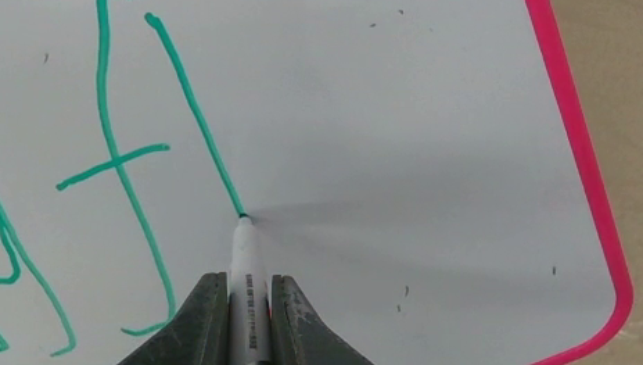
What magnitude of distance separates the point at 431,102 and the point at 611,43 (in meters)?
0.14

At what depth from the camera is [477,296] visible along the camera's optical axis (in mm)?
214

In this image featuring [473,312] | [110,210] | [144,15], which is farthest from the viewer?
[473,312]

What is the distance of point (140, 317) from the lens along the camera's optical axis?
0.20m

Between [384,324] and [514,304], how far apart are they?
1.82 inches

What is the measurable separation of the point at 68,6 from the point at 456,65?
10.7 cm

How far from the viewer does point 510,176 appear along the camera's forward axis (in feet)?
0.64

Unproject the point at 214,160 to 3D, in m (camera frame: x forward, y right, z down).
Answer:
(0.178, -0.032, -0.007)

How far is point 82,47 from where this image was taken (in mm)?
158

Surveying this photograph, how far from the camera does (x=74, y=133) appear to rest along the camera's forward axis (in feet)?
0.55

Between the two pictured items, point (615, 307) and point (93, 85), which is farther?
point (615, 307)

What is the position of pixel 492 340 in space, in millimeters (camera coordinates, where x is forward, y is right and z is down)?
(226, 62, 58)

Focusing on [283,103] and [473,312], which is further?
[473,312]

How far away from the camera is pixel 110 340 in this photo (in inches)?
8.11

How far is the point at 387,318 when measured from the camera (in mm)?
214

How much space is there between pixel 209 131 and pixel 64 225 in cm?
5.7

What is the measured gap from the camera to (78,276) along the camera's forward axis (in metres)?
0.19

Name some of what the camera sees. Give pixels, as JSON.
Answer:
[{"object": "white marker", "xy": [243, 262]}]
